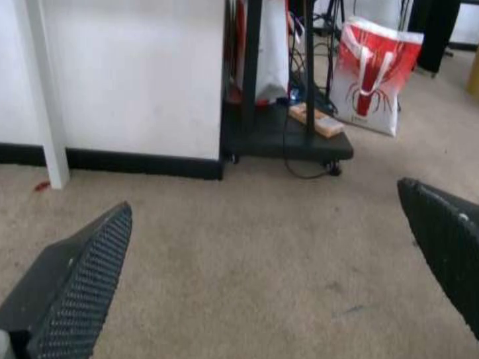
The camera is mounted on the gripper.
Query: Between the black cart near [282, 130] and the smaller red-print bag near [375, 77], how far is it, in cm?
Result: 45.6 centimeters.
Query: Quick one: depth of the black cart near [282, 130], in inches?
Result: 41.6 inches.
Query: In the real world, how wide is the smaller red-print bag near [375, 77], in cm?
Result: 27.1 centimeters.
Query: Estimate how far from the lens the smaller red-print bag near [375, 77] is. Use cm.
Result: 123.8 centimeters.
